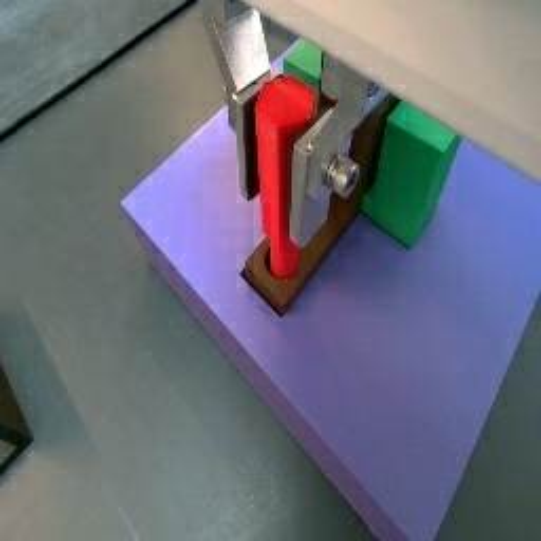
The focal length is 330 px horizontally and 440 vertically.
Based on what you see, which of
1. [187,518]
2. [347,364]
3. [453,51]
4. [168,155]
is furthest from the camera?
[168,155]

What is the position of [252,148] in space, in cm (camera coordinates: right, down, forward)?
(-0.5, -4.0, 14.6)

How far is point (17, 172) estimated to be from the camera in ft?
1.108

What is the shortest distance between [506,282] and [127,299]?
0.838 feet

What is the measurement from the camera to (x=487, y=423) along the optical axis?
20.1 centimetres

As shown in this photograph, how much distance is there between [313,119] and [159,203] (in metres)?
0.140

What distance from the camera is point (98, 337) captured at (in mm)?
249

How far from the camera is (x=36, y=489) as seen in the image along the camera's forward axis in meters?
0.206

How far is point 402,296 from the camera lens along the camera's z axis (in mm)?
181

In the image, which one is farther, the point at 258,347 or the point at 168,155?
the point at 168,155

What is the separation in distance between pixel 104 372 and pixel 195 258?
9.9 cm

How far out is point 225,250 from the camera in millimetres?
206

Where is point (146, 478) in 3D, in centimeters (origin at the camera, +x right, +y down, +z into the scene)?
(-7.3, 9.8, 20.4)

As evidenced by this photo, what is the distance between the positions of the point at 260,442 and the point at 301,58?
0.177m

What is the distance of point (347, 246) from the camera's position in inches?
7.83

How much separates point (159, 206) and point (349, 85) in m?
0.157

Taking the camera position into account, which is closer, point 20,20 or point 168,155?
point 168,155

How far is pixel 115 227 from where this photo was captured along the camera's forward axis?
0.967ft

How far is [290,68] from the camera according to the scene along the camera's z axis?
19.3 cm

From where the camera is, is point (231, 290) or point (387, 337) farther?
point (231, 290)

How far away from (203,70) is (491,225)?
32.3cm

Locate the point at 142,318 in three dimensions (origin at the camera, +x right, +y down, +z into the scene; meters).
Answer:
(-0.094, 0.028, 0.253)

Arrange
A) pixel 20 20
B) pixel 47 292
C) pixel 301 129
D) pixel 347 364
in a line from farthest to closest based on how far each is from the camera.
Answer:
1. pixel 20 20
2. pixel 47 292
3. pixel 347 364
4. pixel 301 129
